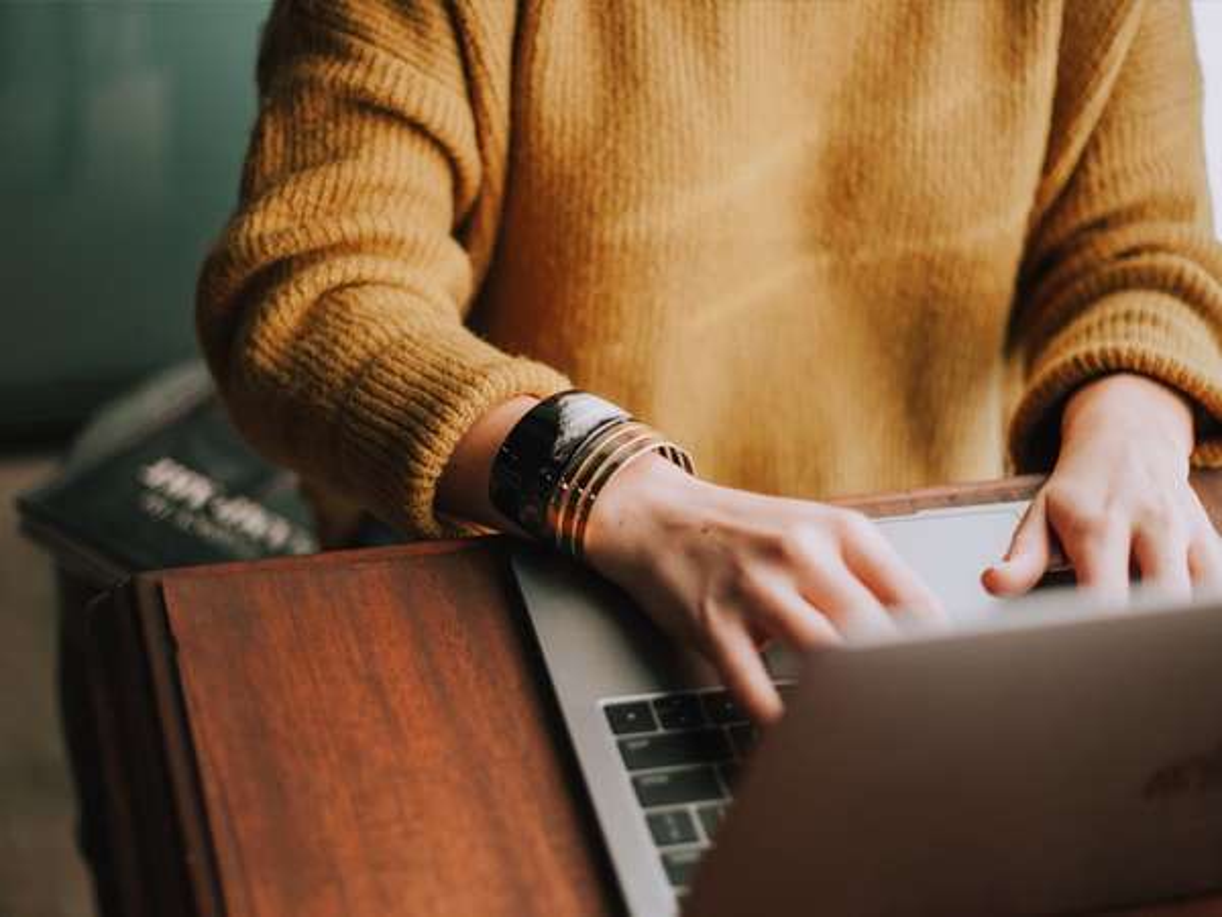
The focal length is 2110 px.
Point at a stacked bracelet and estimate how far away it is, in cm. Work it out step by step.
Position in the image: (569, 465)
Opposite edges: (500, 510), (636, 420)
Size in the image = √((636 − 500)² + (510 − 420)²) = 163 px
Actual size ≈ 6.5 cm
Depth = focal length × actual size ÷ size in the image = 2110 × 6.5 ÷ 163 = 84.1 cm
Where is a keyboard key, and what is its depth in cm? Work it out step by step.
Position in the image: (675, 748)
Opposite edges: (620, 752), (728, 744)
Size in the image = √((728 − 620)² + (752 − 744)²) = 108 px
Actual size ≈ 3.8 cm
Depth = focal length × actual size ÷ size in the image = 2110 × 3.8 ÷ 108 = 74.2 cm
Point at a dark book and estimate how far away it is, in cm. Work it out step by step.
Position in the image: (165, 488)
Opposite edges: (19, 498), (296, 483)
Size in the image = √((296 − 19)² + (498 − 483)²) = 277 px
Actual size ≈ 19.4 cm
Depth = focal length × actual size ÷ size in the image = 2110 × 19.4 ÷ 277 = 147.8 cm
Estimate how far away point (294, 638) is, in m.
0.769
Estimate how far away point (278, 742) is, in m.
0.735
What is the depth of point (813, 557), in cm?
78.0
